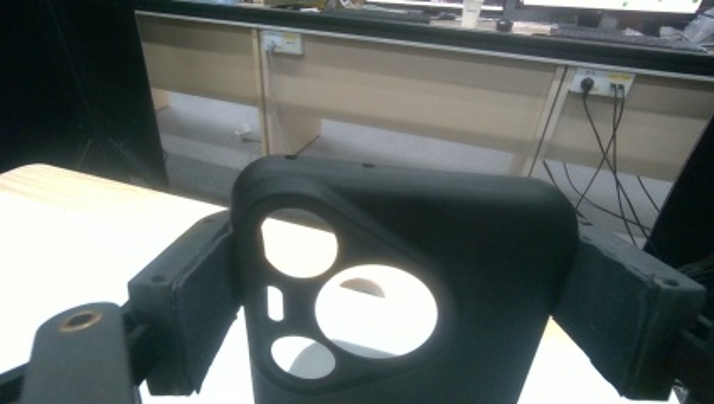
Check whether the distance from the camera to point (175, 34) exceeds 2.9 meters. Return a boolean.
False
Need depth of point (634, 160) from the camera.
Somewhere near 1.34 meters.
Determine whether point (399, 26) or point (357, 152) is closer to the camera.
Point (399, 26) is nearer the lens.
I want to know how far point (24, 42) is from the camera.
Point (24, 42) sits about 1.15 meters away.
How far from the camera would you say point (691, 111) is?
It's about 1.21 meters away.
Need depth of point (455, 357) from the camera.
It's roughly 0.09 meters from the lens.
